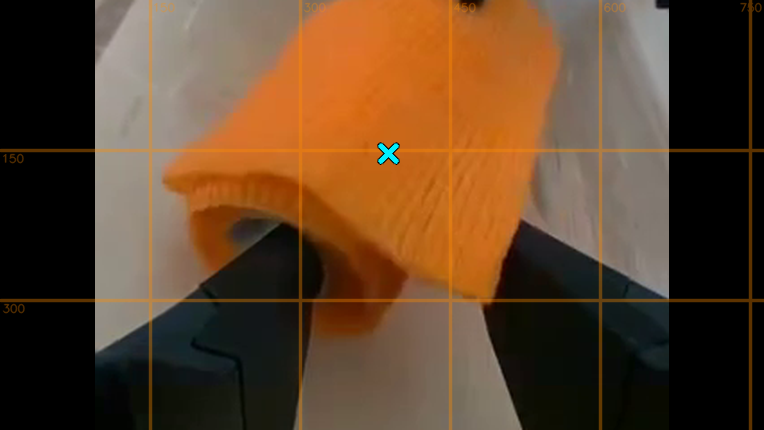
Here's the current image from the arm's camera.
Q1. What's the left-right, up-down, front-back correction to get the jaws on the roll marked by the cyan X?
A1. 0.2 centimetres left, then 2.3 centimetres up, then 1.3 centimetres back.

